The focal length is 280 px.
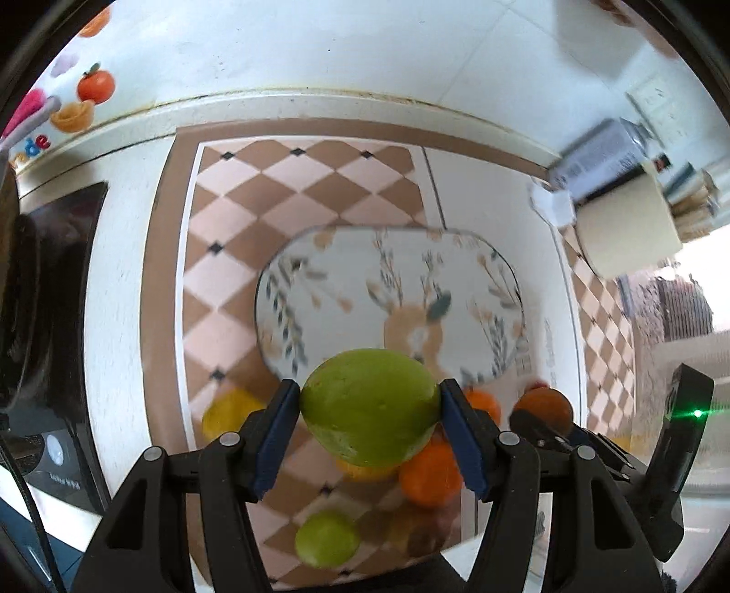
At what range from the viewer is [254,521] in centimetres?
19.8

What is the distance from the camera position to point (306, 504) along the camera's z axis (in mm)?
217

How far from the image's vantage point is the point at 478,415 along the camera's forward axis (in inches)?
3.33

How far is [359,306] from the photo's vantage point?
0.260m

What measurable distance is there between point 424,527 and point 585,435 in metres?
0.162

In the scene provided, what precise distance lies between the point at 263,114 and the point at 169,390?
0.330 m

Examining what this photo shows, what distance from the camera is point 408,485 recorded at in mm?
213

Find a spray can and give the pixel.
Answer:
[598, 158]

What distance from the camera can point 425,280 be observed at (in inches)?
11.17

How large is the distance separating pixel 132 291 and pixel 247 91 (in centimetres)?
25.9

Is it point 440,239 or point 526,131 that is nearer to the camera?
point 440,239

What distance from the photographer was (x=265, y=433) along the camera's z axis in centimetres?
7.6

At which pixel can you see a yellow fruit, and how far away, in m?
(228, 411), 0.175 m

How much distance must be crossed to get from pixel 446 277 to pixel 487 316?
0.218ft

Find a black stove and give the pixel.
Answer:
(46, 283)

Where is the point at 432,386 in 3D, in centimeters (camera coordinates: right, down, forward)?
(2.6, 3.1, 10.8)

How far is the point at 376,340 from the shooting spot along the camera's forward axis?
258mm

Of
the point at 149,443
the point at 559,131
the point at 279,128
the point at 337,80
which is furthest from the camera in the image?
the point at 559,131

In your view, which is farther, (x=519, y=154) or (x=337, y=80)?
(x=519, y=154)

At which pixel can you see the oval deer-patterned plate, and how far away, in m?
(388, 283), 0.272 m

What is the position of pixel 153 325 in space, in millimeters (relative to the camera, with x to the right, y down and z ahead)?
(-204, 14, 210)

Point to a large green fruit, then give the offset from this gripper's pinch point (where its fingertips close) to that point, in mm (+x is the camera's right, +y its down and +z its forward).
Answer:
(367,404), offset (0, -1, -33)

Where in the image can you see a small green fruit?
(326, 538)
